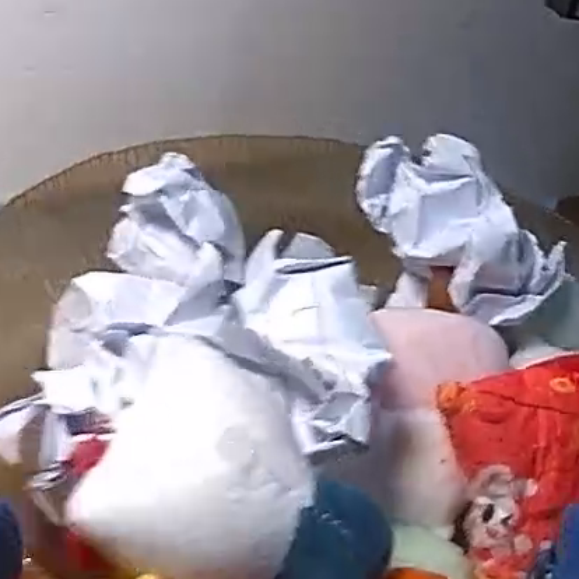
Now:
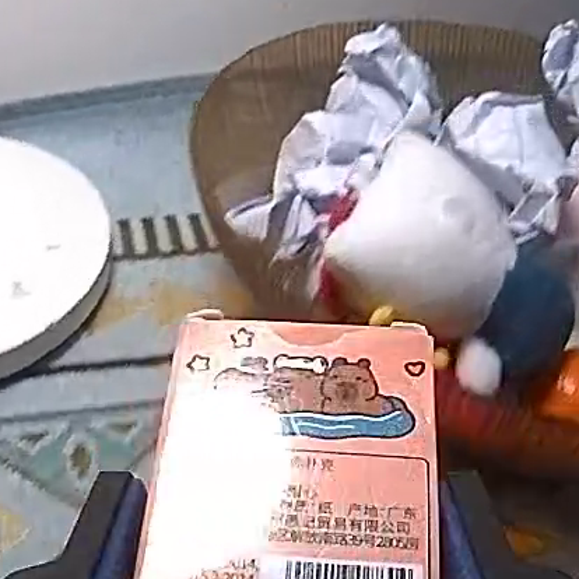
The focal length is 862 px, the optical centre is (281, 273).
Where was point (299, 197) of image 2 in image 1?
[53, 414]
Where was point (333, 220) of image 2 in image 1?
[85, 458]
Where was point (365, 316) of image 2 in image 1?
out of view
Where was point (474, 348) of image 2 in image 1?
out of view
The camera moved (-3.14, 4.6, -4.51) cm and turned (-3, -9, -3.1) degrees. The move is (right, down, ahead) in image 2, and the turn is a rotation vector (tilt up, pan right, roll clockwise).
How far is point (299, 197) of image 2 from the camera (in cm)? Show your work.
Same point in image 1: (53, 414)
Lens distortion: too large to triangulate
Estimated depth ≈ 27.2 cm
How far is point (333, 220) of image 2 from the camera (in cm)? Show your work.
Same point in image 1: (85, 458)
Lens distortion: too large to triangulate
Estimated depth ≈ 26.1 cm
